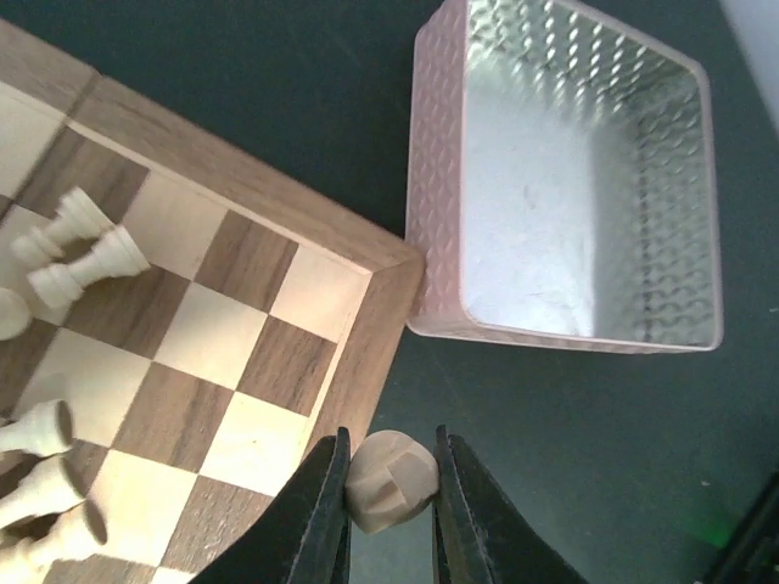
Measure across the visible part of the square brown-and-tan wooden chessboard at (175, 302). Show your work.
Actual span ≈ 13.6 cm
Endpoints: (28, 302), (410, 302)
Span in pixels = 410 - 28 = 382 px
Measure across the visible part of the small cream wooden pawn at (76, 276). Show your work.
Actual span ≈ 3.2 cm
Endpoints: (40, 296), (136, 245)
Span in pixels = sqrt((136 - 40)^2 + (296 - 245)^2) = 109 px
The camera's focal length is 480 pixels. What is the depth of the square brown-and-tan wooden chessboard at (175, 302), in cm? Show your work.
Distance = focal length * actual span / span in pixels = 480 * 13.6 / 382 = 17.1 cm
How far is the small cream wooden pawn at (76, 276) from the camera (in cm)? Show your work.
Distance = focal length * actual span / span in pixels = 480 * 3.2 / 109 = 14.1 cm
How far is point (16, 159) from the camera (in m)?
0.153
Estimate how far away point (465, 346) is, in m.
0.247
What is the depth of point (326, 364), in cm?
18.9
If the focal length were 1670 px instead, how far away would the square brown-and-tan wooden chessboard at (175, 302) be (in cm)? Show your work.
Distance = focal length * actual span / span in pixels = 1670 * 13.6 / 382 = 59.5 cm
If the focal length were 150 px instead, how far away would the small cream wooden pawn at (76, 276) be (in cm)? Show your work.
Distance = focal length * actual span / span in pixels = 150 * 3.2 / 109 = 4.4 cm
